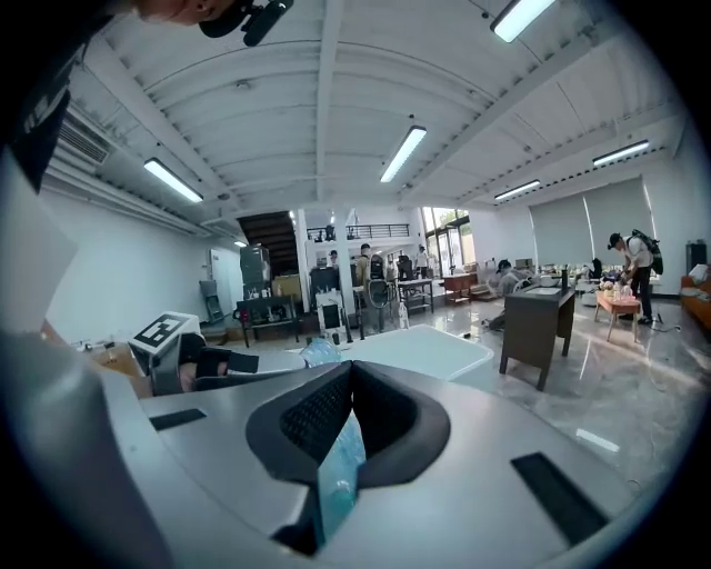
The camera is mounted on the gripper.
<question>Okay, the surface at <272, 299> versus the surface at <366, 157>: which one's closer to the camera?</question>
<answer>The surface at <366, 157> is closest.</answer>
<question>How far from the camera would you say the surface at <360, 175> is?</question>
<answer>The camera is 8.9 feet from the surface at <360, 175>.</answer>
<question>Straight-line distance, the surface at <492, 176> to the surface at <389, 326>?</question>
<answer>The distance is about 12.5 feet.</answer>
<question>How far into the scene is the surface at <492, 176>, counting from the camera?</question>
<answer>About 8.6 feet.</answer>
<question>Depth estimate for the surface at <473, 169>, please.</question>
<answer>Roughly 8.2 feet.</answer>
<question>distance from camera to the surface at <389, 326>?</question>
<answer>9.9 feet from the camera.</answer>
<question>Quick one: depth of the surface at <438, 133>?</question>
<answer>Roughly 5.6 feet from the viewpoint.</answer>
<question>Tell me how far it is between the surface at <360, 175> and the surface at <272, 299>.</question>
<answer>Straight line: 8.7 feet.</answer>
